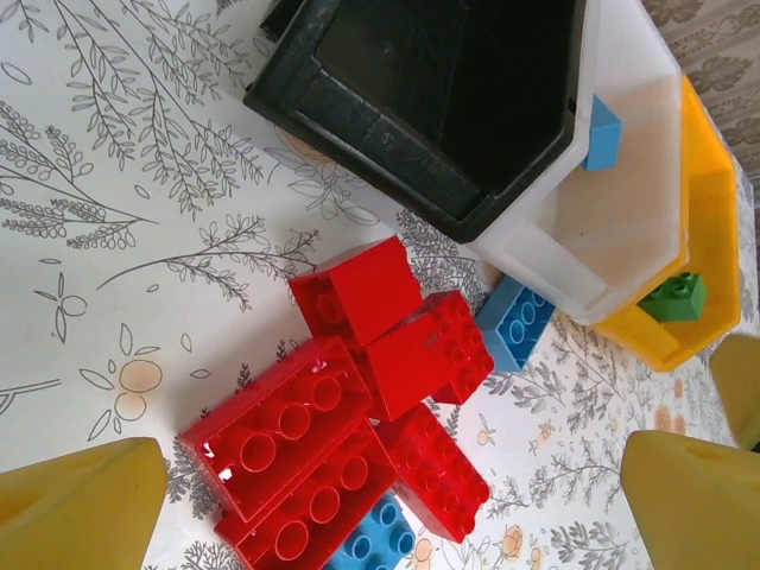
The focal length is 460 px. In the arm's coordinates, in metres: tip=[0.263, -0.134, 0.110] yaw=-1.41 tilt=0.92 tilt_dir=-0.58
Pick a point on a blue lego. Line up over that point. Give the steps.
Blue lego: pixel (513, 320)
Spot straight below the gripper: (236, 423)
Offset right in the image ≈ 0.153 m
Offset up in the image ≈ 0.042 m
Image right, in the arm's axes = (cos(yaw), sin(yaw)) = (cos(-1.41), sin(-1.41)) = (0.160, -0.987)
Image up, in the arm's axes = (-sin(yaw), cos(yaw)) = (0.987, 0.160)
Move = offset right * image right + offset up * image up = 0.153 * (0.160, -0.987) + 0.042 * (0.987, 0.160) = (0.066, -0.144) m
Goal = tip + move = (0.263, -0.134) + (0.066, -0.144) = (0.329, -0.278) m
Distance to move = sqrt(0.066^2 + (-0.144)^2) = 0.158 m
Lined up already (within 0.02 m)? 0.158 >= 0.02, so no
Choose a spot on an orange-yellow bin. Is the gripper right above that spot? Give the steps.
Orange-yellow bin: pixel (663, 344)
Spot straight below the gripper: (236, 423)
Offset right in the image ≈ 0.308 m
Offset up in the image ≈ 0.031 m
Image right, in the arm's axes = (cos(yaw), sin(yaw)) = (cos(-1.41), sin(-1.41)) = (0.160, -0.987)
Image up, in the arm's axes = (-sin(yaw), cos(yaw)) = (0.987, 0.160)
Move = offset right * image right + offset up * image up = 0.308 * (0.160, -0.987) + 0.031 * (0.987, 0.160) = (0.080, -0.299) m
Goal = tip + move = (0.263, -0.134) + (0.080, -0.299) = (0.343, -0.433) m
Distance to move = sqrt(0.080^2 + (-0.299)^2) = 0.310 m
Lined up (within 0.02 m)? 0.310 >= 0.02, so no
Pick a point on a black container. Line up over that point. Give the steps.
Black container: pixel (436, 97)
Spot straight below the gripper: (236, 423)
Offset right in the image ≈ 0.114 m
Offset up in the image ≈ 0.168 m
Image right, in the arm's axes = (cos(yaw), sin(yaw)) = (cos(-1.41), sin(-1.41)) = (0.160, -0.987)
Image up, in the arm's axes = (-sin(yaw), cos(yaw)) = (0.987, 0.160)
Move = offset right * image right + offset up * image up = 0.114 * (0.160, -0.987) + 0.168 * (0.987, 0.160) = (0.184, -0.086) m
Goal = tip + move = (0.263, -0.134) + (0.184, -0.086) = (0.447, -0.220) m
Distance to move = sqrt(0.184^2 + (-0.086)^2) = 0.203 m
Lined up already (within 0.02 m)? 0.203 >= 0.02, so no
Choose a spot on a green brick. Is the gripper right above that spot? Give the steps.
Green brick: pixel (679, 299)
Spot straight below the gripper: (236, 423)
Offset right in the image ≈ 0.295 m
Offset up in the image ≈ 0.061 m
Image right, in the arm's axes = (cos(yaw), sin(yaw)) = (cos(-1.41), sin(-1.41)) = (0.160, -0.987)
Image up, in the arm's axes = (-sin(yaw), cos(yaw)) = (0.987, 0.160)
Move = offset right * image right + offset up * image up = 0.295 * (0.160, -0.987) + 0.061 * (0.987, 0.160) = (0.107, -0.281) m
Goal = tip + move = (0.263, -0.134) + (0.107, -0.281) = (0.370, -0.415) m
Distance to move = sqrt(0.107^2 + (-0.281)^2) = 0.301 m
Lined up (within 0.02 m)? 0.301 >= 0.02, so no
